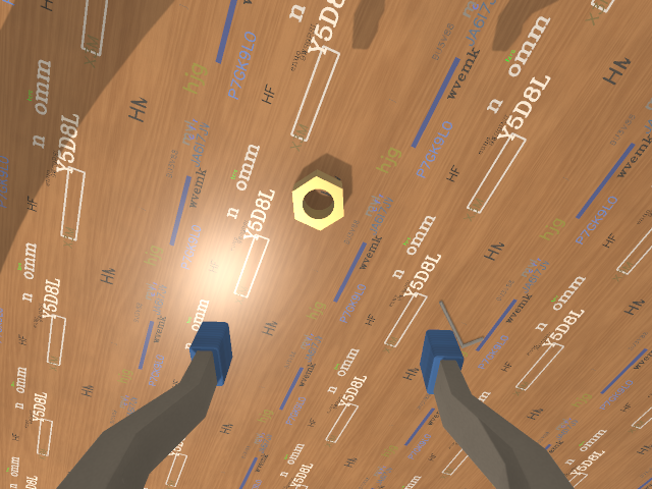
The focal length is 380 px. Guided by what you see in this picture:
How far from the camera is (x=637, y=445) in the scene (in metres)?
0.440

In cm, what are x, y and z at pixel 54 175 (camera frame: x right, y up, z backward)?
(-21.8, 5.5, -30.2)

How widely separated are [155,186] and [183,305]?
11.6 cm

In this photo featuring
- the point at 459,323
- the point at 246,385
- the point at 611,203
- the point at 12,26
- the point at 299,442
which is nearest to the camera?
the point at 12,26

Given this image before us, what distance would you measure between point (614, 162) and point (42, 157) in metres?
0.449

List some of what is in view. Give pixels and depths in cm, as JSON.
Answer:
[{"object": "nut", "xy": [313, 214], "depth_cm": 30.2}, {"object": "hex key", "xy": [453, 328], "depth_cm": 36.3}]

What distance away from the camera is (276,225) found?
32.0cm

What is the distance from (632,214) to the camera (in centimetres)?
31.4

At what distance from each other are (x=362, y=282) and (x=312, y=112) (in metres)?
0.154

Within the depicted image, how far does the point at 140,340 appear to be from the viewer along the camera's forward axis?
0.375 metres

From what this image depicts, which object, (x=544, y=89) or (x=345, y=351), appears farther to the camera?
(x=345, y=351)

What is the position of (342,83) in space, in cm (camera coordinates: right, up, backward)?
(1.2, 11.6, -27.1)

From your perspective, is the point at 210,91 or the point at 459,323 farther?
the point at 459,323

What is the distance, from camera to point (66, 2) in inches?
9.84

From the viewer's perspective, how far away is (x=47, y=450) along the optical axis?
44.8 centimetres

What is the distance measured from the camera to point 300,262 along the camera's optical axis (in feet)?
1.099

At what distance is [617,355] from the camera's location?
38.0cm

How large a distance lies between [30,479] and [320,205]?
518 millimetres
